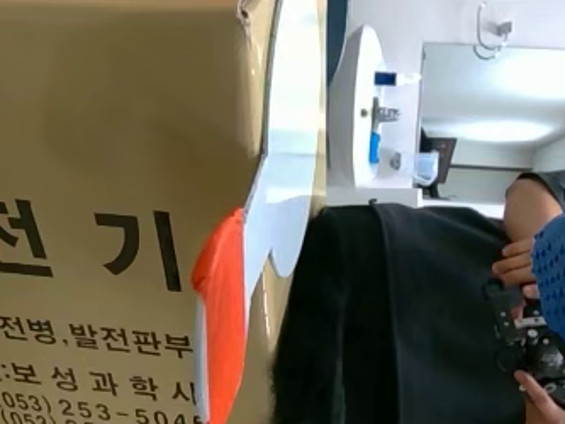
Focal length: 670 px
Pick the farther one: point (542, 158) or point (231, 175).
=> point (542, 158)
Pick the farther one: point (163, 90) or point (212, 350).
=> point (163, 90)
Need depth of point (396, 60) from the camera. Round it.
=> about 2.6 meters
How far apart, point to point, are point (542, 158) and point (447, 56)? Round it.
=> about 0.7 meters
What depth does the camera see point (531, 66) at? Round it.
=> about 2.6 meters
